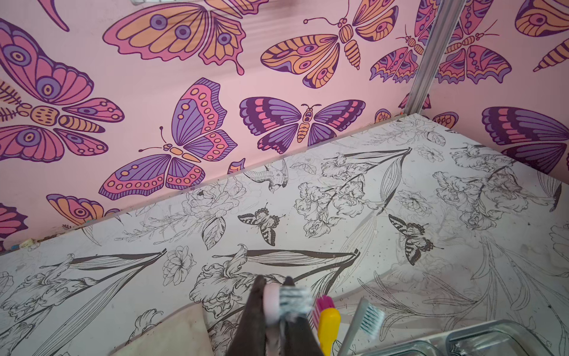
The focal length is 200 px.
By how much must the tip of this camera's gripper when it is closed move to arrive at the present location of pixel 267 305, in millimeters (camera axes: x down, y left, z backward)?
(-6, 3, 23)

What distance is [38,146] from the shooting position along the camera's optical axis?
34.3 cm

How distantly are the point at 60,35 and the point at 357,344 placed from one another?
0.569 m

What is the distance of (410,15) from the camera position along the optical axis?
494mm

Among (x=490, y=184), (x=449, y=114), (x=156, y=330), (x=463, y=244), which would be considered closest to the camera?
(x=156, y=330)

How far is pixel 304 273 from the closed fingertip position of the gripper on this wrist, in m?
0.246

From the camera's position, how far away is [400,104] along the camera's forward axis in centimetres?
65.3

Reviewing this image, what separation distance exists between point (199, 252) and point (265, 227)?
0.125 metres

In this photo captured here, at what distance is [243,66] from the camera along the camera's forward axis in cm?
41.0

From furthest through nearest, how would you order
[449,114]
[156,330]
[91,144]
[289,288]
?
[449,114], [91,144], [156,330], [289,288]

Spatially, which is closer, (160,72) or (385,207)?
(160,72)

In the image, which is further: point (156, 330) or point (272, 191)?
point (272, 191)

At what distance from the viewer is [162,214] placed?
1.395 ft

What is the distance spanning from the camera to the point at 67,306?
12.08 inches

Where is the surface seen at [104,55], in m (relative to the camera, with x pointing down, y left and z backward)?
(-0.178, 0.273, -0.318)

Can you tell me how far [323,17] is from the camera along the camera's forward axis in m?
0.420

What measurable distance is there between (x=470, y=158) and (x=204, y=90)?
0.625 metres

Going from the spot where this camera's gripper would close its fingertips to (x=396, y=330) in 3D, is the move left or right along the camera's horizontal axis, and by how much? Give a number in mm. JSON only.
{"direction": "right", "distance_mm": 157}

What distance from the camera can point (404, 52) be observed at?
0.545 metres

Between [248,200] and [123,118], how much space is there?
10.96 inches

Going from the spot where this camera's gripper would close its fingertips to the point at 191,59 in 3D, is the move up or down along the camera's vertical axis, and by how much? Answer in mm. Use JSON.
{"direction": "up", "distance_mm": 250}

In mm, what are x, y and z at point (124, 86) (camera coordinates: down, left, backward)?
(-145, 264, -349)

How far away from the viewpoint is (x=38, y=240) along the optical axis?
1.359ft

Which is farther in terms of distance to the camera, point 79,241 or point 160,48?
point 79,241

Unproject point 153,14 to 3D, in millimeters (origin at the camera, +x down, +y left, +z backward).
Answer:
(-238, 194, -317)

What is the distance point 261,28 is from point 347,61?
23.4cm

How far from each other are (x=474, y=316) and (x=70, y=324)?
22.06 inches
